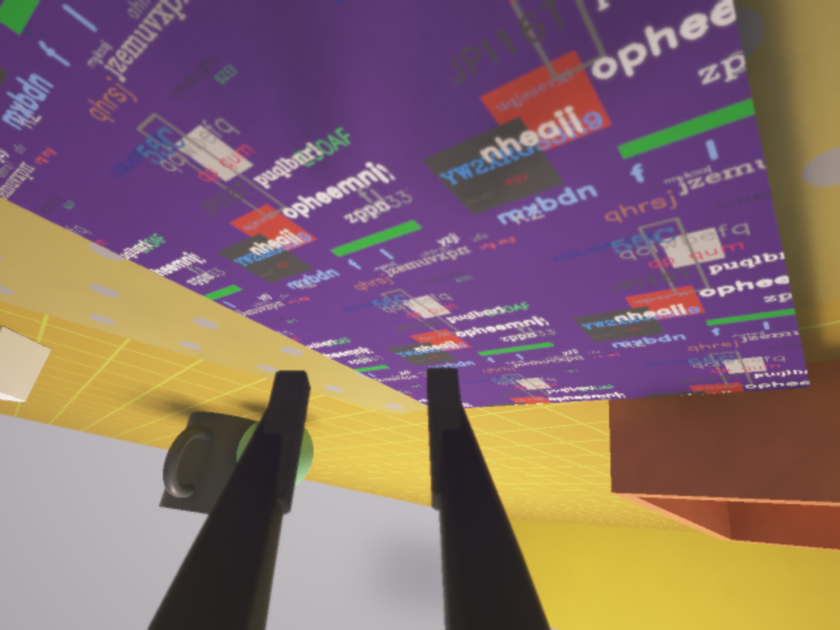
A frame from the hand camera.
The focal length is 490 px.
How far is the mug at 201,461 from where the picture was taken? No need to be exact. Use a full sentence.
The mug at 201,461 has a depth from the camera of 39 cm.
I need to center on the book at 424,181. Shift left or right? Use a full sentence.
The side of the gripper that the book at 424,181 is on is the right.
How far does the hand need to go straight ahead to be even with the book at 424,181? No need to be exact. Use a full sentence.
Moving straight along its axis, the tool tip reaches the level of the book at 424,181 after 2 cm.
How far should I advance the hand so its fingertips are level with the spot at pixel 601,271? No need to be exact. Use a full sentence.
For the fingertips to be even with the spot at pixel 601,271, the arm must advance 2 cm.
